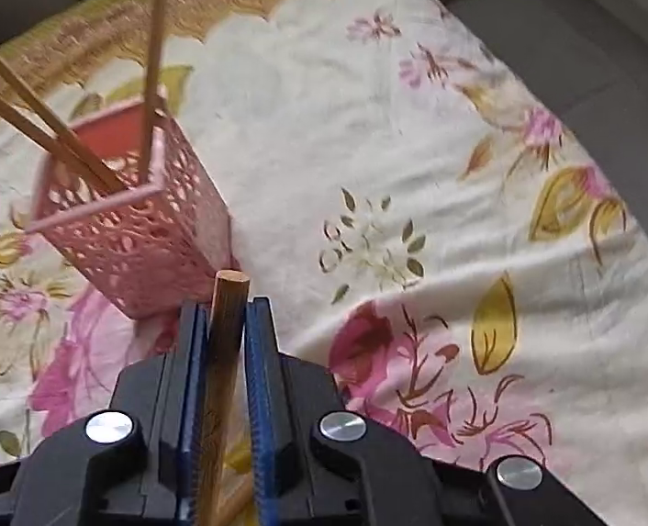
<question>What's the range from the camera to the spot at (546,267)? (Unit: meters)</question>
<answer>Approx. 0.272m.</answer>
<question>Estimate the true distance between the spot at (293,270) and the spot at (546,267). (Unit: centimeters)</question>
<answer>Approx. 14.0cm.</answer>
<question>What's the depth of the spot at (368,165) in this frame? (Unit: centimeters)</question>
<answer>Approx. 34.9cm.</answer>
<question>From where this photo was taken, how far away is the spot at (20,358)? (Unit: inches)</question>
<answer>Approx. 13.1in.</answer>
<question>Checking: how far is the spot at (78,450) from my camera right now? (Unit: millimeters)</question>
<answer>Approx. 72mm.</answer>
